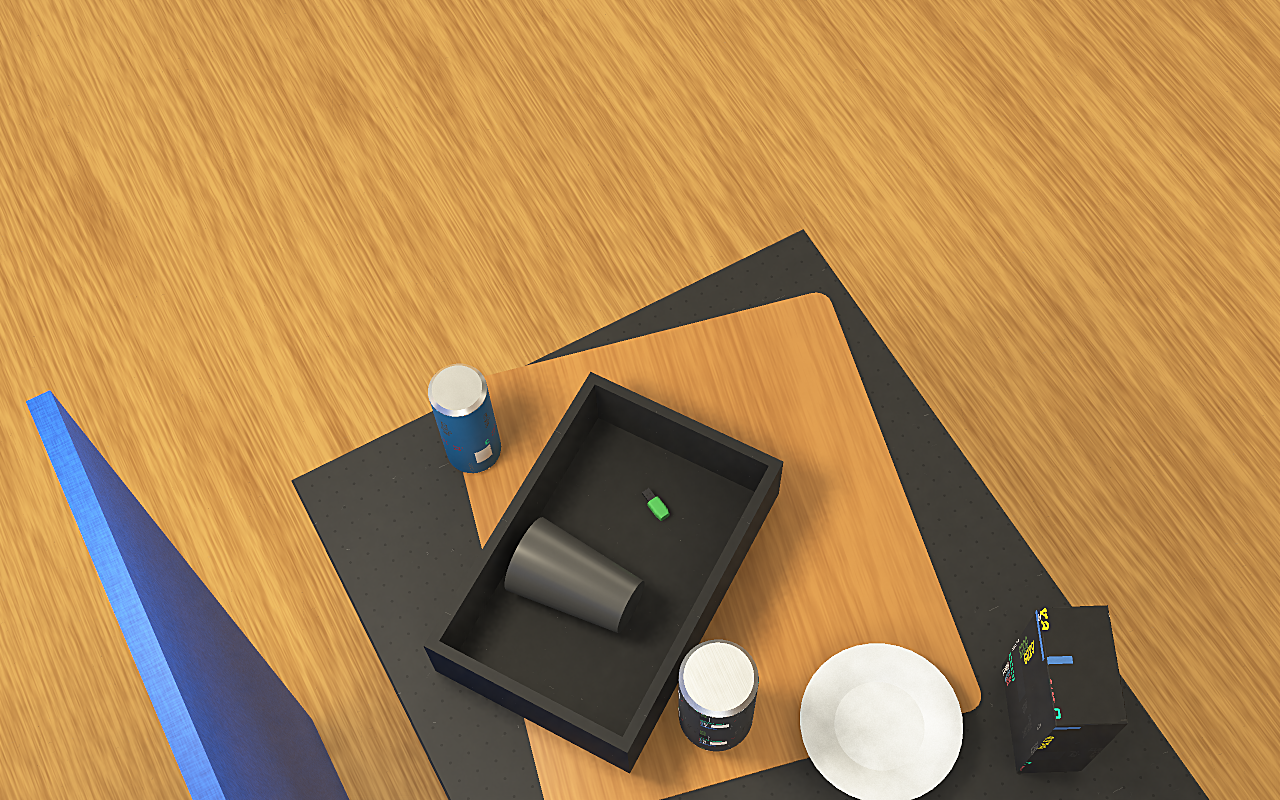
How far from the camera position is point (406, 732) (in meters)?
2.092

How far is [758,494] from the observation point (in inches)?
55.65

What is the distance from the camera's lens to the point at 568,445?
147.4 cm

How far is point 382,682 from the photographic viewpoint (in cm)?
212.3

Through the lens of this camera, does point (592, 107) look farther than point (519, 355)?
Yes

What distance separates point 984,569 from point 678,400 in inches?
13.10

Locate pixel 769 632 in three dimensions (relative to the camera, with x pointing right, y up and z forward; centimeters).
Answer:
(11.8, -21.2, 143.4)

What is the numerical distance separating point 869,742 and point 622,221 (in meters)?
1.228

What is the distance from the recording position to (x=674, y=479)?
1500 millimetres

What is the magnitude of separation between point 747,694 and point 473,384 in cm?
36.7

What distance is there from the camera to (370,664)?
213.5cm

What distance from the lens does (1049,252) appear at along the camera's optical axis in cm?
240.0

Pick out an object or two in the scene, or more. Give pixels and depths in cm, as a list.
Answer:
- plate [881,723]: 139.0 cm
- cup [572,577]: 138.8 cm

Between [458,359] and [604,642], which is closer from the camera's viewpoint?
[604,642]

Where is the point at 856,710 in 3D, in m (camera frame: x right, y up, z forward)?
(0.192, -0.276, 1.396)

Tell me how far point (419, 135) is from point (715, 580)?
53.19 inches

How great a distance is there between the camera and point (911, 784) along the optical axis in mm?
1357

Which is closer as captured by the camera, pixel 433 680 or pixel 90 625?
pixel 433 680
